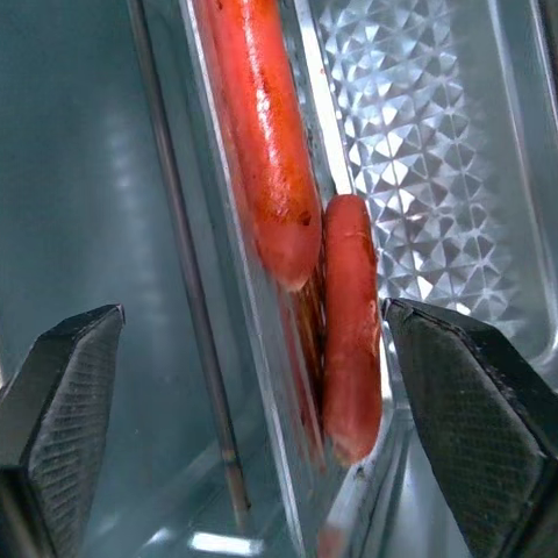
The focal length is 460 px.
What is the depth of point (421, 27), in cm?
20.0
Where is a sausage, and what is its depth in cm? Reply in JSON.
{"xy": [351, 403], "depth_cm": 12.2}
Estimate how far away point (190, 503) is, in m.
0.177
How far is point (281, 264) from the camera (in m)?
0.106
